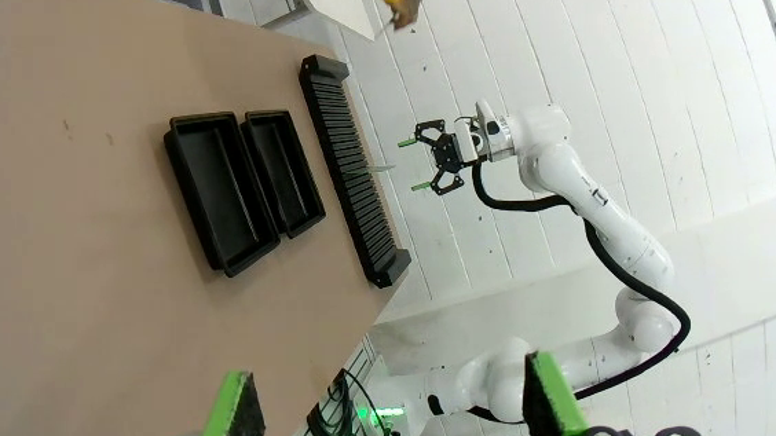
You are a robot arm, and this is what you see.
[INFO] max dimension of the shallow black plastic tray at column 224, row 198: 19.2 cm
